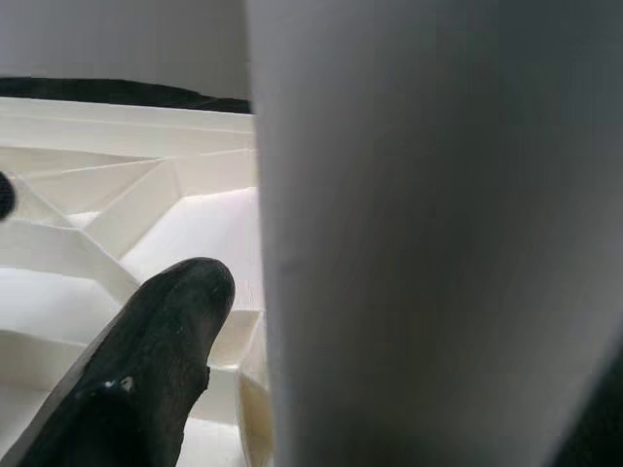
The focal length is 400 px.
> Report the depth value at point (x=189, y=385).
About 2.8 inches
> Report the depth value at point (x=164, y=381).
About 2.5 inches
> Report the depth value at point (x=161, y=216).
About 11.3 inches
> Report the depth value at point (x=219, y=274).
About 3.7 inches
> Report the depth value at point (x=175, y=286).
About 3.1 inches
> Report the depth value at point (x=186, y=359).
About 2.8 inches
